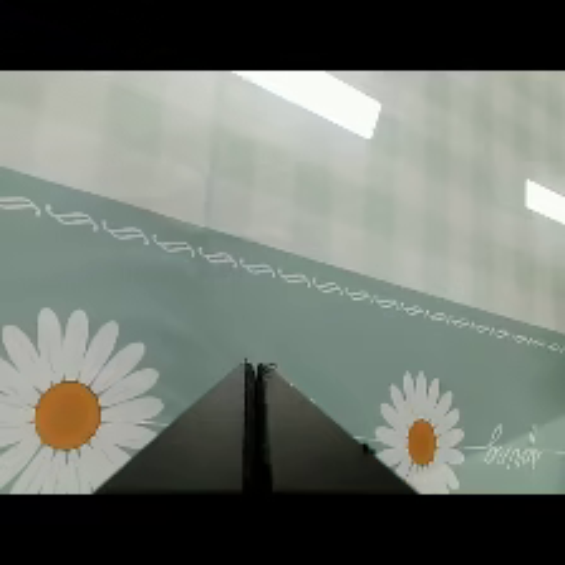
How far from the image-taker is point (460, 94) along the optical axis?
2.052 ft

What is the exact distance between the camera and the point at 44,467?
0.324 m

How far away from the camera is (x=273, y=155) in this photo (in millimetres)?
459

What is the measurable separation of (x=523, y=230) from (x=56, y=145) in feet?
1.682

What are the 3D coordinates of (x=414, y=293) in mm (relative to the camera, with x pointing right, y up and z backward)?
(135, -1, -540)

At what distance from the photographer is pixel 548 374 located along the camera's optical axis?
0.662 meters

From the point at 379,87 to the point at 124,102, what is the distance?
0.850ft

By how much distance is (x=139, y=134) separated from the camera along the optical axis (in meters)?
0.391

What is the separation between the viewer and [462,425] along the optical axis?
555mm

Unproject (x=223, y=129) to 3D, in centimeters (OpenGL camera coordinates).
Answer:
(-2.9, 11.6, -43.3)

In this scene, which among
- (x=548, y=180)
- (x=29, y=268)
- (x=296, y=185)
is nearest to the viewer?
(x=29, y=268)

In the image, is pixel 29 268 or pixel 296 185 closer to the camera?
pixel 29 268

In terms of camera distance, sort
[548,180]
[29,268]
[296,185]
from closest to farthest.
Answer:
1. [29,268]
2. [296,185]
3. [548,180]

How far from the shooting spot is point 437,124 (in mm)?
594

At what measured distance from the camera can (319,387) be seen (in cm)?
45.3

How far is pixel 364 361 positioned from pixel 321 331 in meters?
0.051

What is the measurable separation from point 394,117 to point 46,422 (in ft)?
1.318

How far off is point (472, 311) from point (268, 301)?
0.252m

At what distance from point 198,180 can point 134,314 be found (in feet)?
0.346

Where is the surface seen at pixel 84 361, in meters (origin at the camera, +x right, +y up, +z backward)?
(-0.103, -0.040, -0.348)

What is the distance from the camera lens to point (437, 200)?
57.8 cm

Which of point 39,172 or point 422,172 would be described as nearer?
point 39,172

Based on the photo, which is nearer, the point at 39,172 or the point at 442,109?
the point at 39,172
